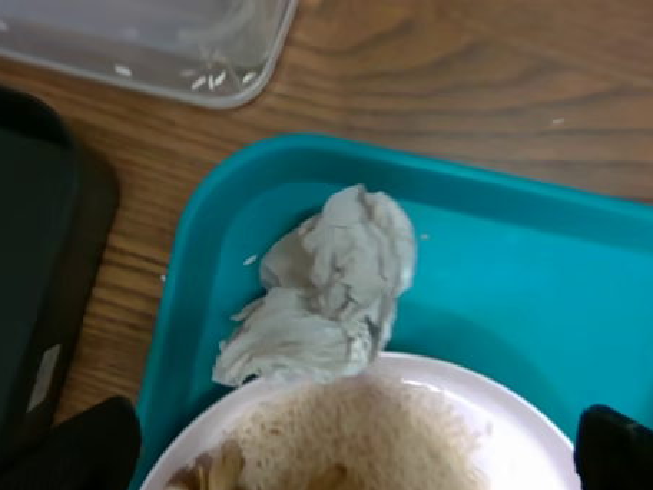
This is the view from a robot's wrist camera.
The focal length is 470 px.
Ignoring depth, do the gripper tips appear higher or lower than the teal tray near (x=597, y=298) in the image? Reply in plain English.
In the image, the gripper tips appear lower than the teal tray near (x=597, y=298).

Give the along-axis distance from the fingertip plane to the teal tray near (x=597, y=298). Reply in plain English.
To be level with the teal tray, the gripper must still advance 90 mm.

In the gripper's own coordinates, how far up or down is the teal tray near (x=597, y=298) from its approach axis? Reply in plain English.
The up/down offset of the teal tray near (x=597, y=298) from the tool axis, in the gripper's frame, is 24 mm down.

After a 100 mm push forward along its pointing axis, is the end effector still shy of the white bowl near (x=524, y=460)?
No.

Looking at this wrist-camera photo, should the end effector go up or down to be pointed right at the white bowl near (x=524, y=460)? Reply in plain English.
Judging by the wrist camera, the tool tip reaches alignment with the white bowl near (x=524, y=460) by moving down.

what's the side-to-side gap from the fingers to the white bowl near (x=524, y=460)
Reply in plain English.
Compared with the fingertips, the white bowl near (x=524, y=460) sits off to the side by 65 mm to the right.

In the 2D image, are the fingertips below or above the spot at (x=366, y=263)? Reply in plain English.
In the 2D image, the fingertips are below the spot at (x=366, y=263).

